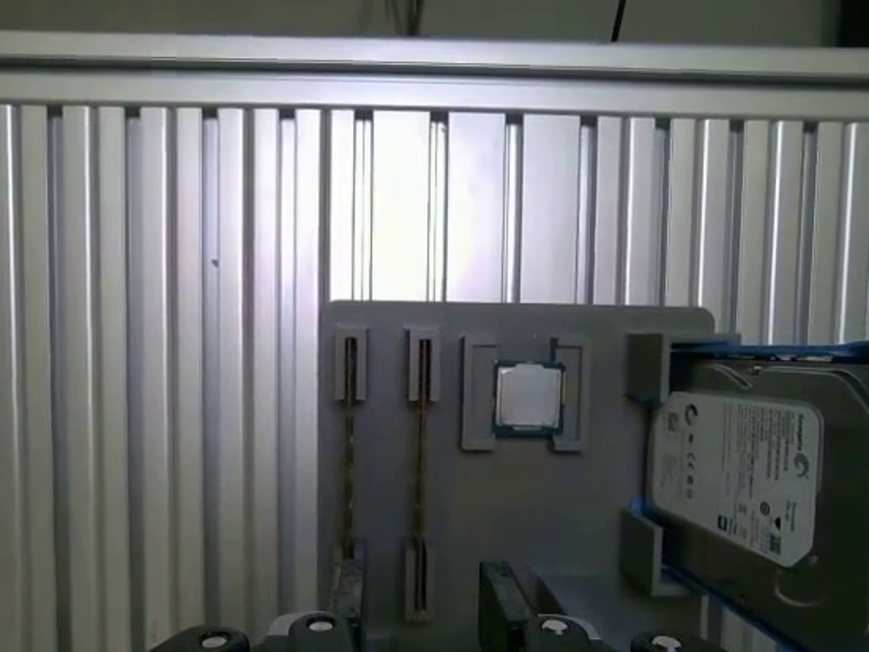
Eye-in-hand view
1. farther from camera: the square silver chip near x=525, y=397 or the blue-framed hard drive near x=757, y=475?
The square silver chip
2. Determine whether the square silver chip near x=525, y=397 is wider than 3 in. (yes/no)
No
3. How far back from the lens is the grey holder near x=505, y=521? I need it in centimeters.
32.6 cm
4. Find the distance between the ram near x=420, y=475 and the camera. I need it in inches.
12.6 in
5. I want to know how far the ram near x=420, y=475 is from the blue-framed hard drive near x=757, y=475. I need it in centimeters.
15.0 cm
